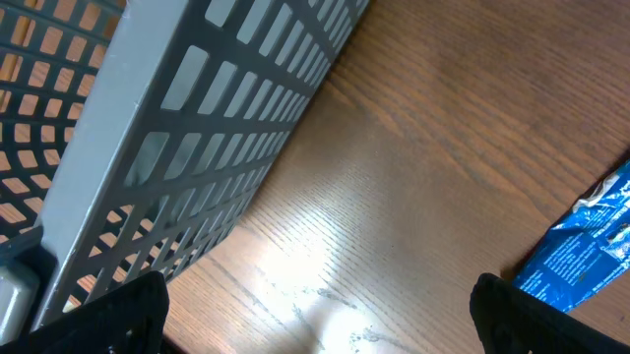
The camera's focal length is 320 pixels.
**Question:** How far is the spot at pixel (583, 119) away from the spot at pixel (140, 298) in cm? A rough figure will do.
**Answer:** 36

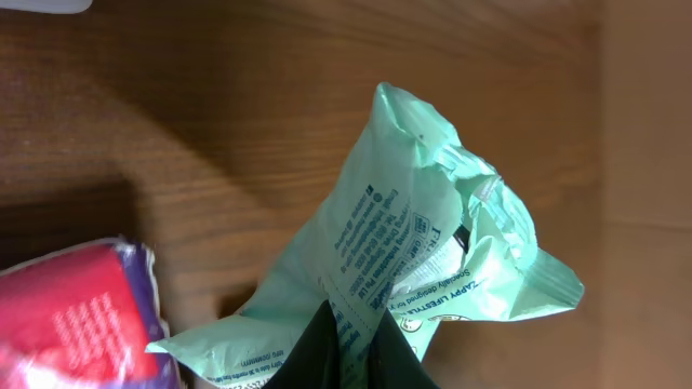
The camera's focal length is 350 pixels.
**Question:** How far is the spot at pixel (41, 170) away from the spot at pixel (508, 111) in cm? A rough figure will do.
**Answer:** 48

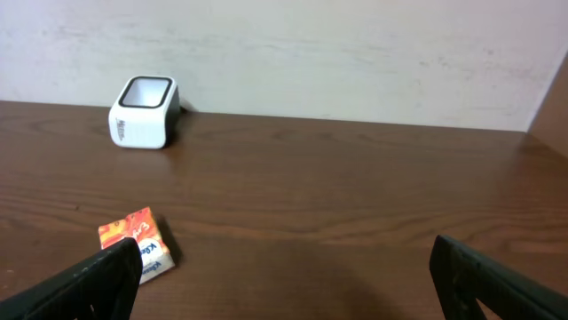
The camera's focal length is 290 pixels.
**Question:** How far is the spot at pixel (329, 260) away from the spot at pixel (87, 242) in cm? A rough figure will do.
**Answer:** 25

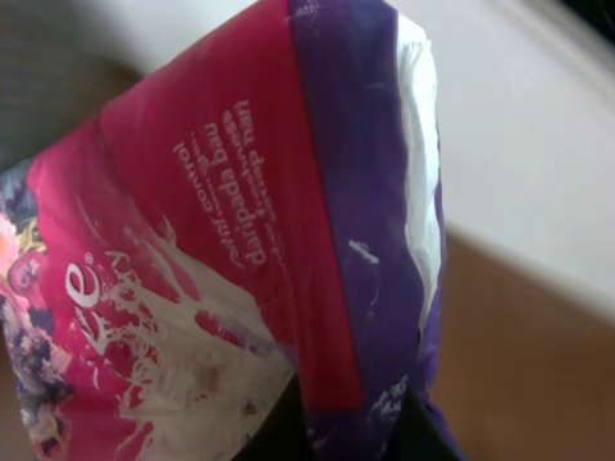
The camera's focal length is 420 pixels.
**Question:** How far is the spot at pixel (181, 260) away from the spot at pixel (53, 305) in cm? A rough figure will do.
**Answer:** 5

